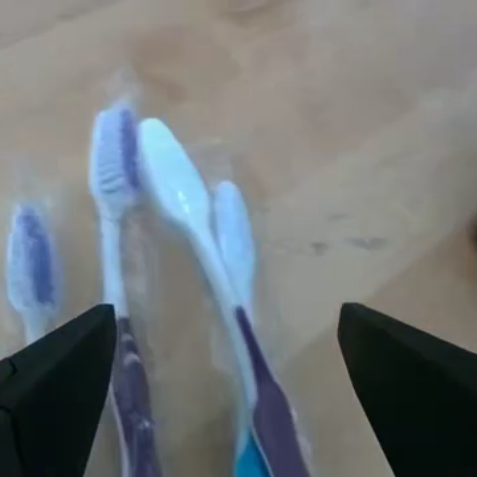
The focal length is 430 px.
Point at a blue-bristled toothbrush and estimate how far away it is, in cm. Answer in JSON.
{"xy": [33, 270], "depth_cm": 12.7}
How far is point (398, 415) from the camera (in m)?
0.082
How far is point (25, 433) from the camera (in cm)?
6.0
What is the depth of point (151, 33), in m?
0.157
